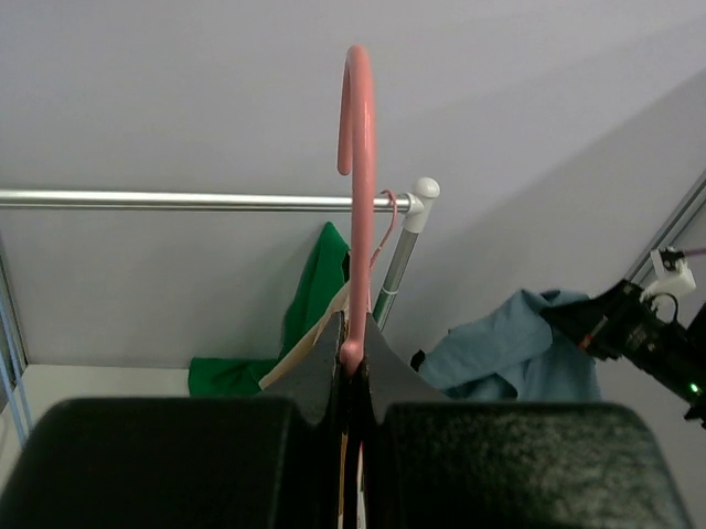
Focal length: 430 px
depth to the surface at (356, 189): 3.4 inches
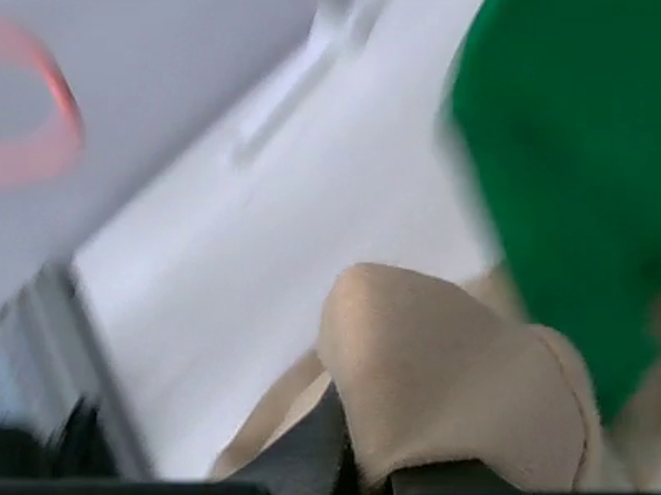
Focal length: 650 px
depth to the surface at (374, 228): 21.9 inches
